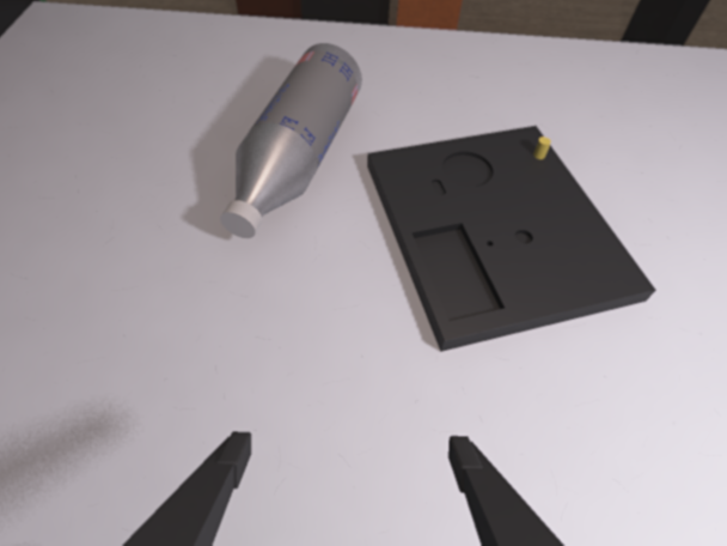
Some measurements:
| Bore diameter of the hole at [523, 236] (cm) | 1.5 |
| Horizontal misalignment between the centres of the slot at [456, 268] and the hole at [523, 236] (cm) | 6.9 |
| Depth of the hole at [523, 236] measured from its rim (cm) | 0.5 |
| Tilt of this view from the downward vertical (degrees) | 35 |
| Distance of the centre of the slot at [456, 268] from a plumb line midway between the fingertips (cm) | 19.6 |
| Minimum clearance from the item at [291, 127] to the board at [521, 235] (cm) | 3.4 |
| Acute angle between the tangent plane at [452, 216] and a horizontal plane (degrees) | 0 |
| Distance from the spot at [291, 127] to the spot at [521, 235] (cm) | 21.4 |
